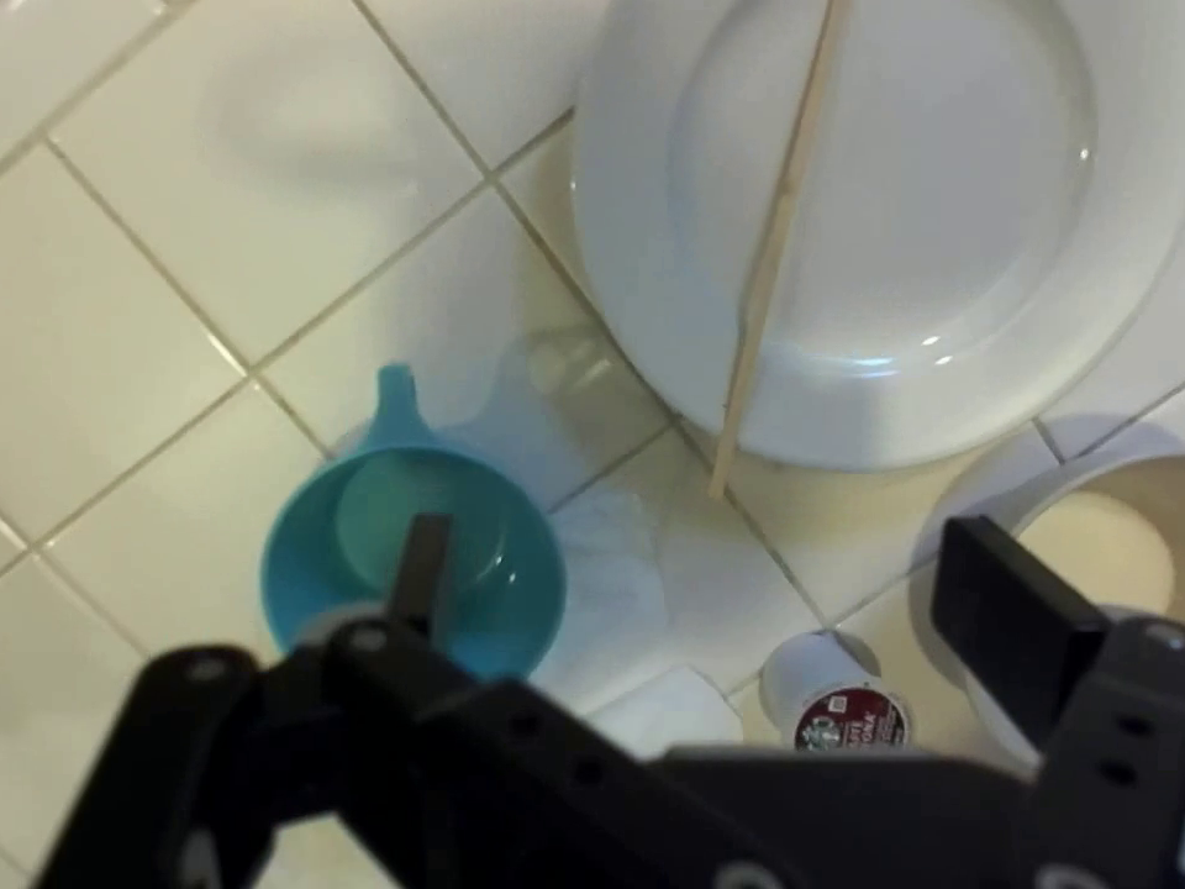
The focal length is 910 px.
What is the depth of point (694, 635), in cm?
36.9
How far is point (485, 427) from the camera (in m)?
0.341
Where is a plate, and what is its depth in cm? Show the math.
Pixel: (970, 185)
Endpoints: (578, 236), (1175, 236)
Size in pixels = 1175 - 578 = 597 px
Physical size ≈ 20.9 cm
Distance from the camera = focal length · physical size / size in pixels = 910 · 20.9 / 597 = 31.9 cm
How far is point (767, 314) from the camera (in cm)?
32.4
